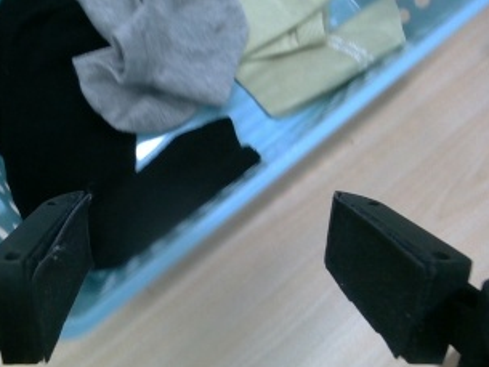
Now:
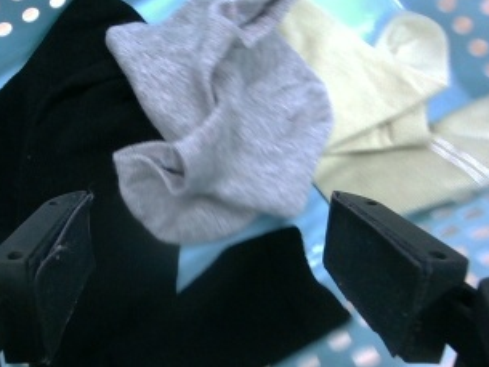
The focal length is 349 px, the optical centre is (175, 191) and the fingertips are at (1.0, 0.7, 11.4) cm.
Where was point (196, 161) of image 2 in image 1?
[130, 45]
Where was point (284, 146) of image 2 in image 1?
[208, 47]
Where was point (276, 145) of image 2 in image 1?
[200, 45]
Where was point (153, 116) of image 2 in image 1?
[100, 27]
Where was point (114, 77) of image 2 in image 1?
[70, 5]
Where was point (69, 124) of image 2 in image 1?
[37, 45]
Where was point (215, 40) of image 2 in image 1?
out of view
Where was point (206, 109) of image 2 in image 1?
[134, 7]
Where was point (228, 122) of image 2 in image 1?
[155, 20]
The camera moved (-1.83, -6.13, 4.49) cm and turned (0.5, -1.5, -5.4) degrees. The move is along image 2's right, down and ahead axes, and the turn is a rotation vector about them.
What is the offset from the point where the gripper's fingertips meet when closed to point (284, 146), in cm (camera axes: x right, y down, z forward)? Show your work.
In image 1: (208, 47)
Lens distortion: small
Without the rotation = (208, 47) rotated by (-0.5, 1.5, 5.4) degrees = (230, 54)
Parallax in y = 54 - 146 = -92 px
Pixels from centre = 54 - 191 = -137 px
Depth = (focal length * move down - pixels from centre * move ahead) / parallax = (349 * (-6.13) - (-137) * 4.49) / (-92) = (-2139.37 - (-615.13)) / (-92) = -1524.24 / (-92) = 16.6 cm
Right of the camera = (x - centre x) * depth / focal length = (284 - 175) * 16.6 / 349 = 5.2 cm
Down from the camera = (y - centre y) * depth / focal length = (146 - 191) * 16.6 / 349 = -2.1 cm
Offset = (right, down, depth) - fingertips = (5.2, -2.1, 16.6) - (1.0, 0.7, 11.4) = (4.2, -2.8, 5.2) cm
Between the fingers? no
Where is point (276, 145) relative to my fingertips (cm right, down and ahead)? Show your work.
In image 1: (200, 45)
Lens distortion: small
Without the rotation = (200, 45) rotated by (-0.5, 1.5, 5.4) degrees = (223, 52)
Parallax in y = 52 - 145 = -93 px
Pixels from centre = 52 - 191 = -139 px
Depth = (focal length * move down - pixels from centre * move ahead) / parallax = (349 * (-6.13) - (-139) * 4.49) / (-93) = (-2139.37 - (-624.11)) / (-93) = -1515.26 / (-93) = 16.3 cm
Right of the camera = (x - centre x) * depth / focal length = (276 - 175) * 16.3 / 349 = 4.7 cm
Down from the camera = (y - centre y) * depth / focal length = (145 - 191) * 16.3 / 349 = -2.1 cm
Offset = (right, down, depth) - fingertips = (4.7, -2.1, 16.3) - (1.0, 0.7, 11.4) = (3.7, -2.8, 4.9) cm
Between the fingers? no
